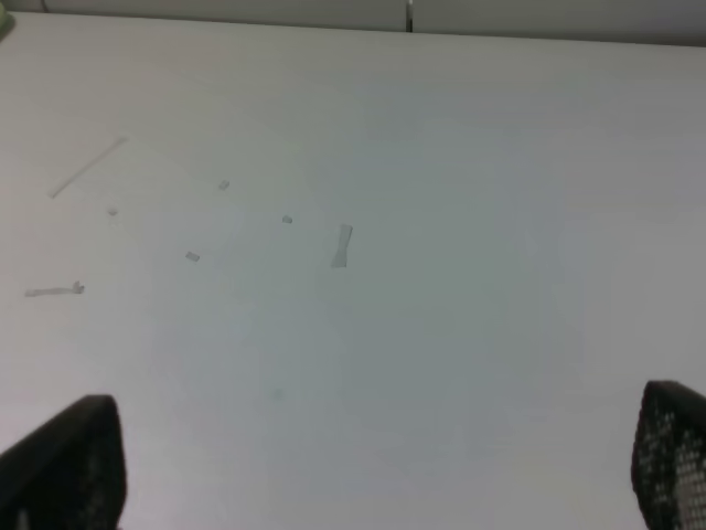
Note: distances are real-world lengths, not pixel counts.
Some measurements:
The point at (x=536, y=321) lies at a distance from the point at (x=147, y=156) of about 32.0 cm.
The point at (x=4, y=135) is at a depth of 54.9 cm.
In the comparison between the point at (x=512, y=162) and the point at (x=536, y=321), the closer to the camera is the point at (x=536, y=321).
The point at (x=147, y=156) sits 53.0 cm from the camera.
The depth of the point at (x=378, y=83) is 58.7 cm.
The point at (x=378, y=83) lies at a distance from the point at (x=552, y=410) of about 32.5 cm.
